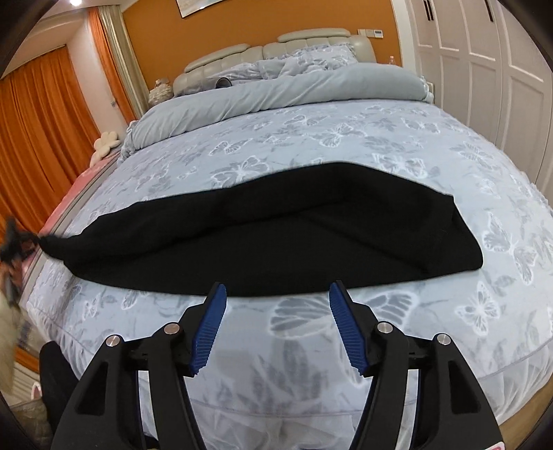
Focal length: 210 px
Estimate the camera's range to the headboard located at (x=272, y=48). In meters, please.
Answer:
1.309 m
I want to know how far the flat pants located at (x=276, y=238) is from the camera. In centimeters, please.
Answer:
28.7 cm
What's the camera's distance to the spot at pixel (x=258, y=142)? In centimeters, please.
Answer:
57.6 cm
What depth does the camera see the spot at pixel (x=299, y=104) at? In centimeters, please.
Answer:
82.0 cm
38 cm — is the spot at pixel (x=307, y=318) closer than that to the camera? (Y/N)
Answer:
Y
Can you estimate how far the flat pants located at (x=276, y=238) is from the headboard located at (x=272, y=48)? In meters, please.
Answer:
1.867 m
